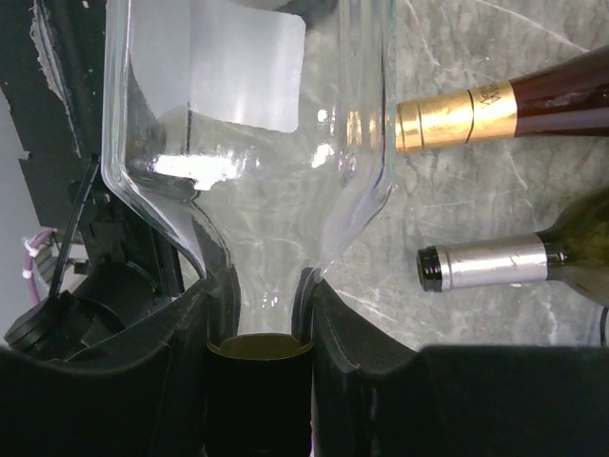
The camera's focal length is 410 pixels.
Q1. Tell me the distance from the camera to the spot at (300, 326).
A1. In this image, the depth of the spot at (300, 326) is roughly 8.7 centimeters.

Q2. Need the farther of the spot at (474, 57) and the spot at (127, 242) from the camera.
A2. Between the spot at (474, 57) and the spot at (127, 242), the greater distance from the camera belongs to the spot at (127, 242).

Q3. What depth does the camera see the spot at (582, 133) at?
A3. The camera's distance to the spot at (582, 133) comes out to 21.6 centimeters.

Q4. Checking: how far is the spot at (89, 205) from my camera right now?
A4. Measured from the camera, the spot at (89, 205) is 33.7 centimeters away.

